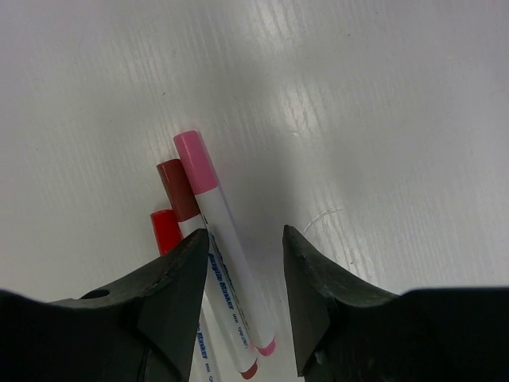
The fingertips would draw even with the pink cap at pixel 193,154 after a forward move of 30 millimeters.
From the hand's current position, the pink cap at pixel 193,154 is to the left.
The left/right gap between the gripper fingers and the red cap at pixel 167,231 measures 38 millimeters left.
